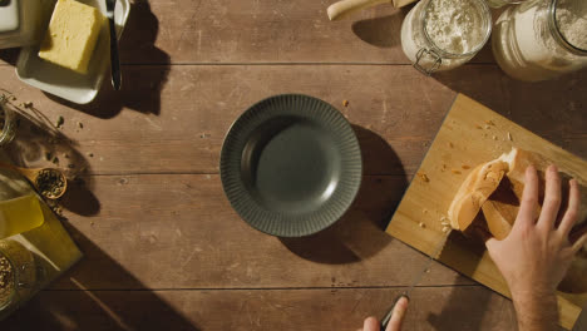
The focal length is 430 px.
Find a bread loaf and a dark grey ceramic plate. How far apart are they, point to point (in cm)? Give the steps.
Bread loaf: at (509, 203), depth ≈ 63.9 cm
Dark grey ceramic plate: at (291, 166), depth ≈ 66.8 cm
Difference in the image plane ≈ 32.7 cm
Depth difference = 66.8 - 63.9 = 2.9 cm
Straight-line distance = √(difference in the image plane² + depth difference²) = √(32.7² + 2.9²) = 32.8 cm
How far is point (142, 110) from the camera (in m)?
0.703
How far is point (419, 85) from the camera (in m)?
0.706
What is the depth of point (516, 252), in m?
0.616
